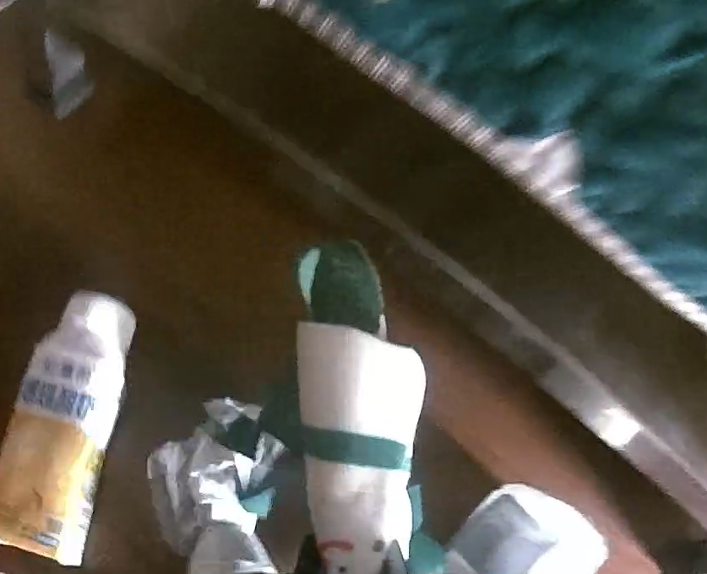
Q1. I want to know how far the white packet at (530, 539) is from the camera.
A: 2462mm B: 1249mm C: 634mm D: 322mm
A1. D

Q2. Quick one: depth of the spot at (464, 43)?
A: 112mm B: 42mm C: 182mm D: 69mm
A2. C

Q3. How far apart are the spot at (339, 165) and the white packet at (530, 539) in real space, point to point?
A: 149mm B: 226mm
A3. B

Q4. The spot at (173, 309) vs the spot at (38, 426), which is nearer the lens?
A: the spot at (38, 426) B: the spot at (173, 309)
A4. A

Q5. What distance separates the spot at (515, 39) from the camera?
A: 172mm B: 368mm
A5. A

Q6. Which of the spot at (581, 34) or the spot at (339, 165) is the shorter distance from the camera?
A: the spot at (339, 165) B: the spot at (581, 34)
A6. B

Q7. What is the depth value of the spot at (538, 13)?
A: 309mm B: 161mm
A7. B

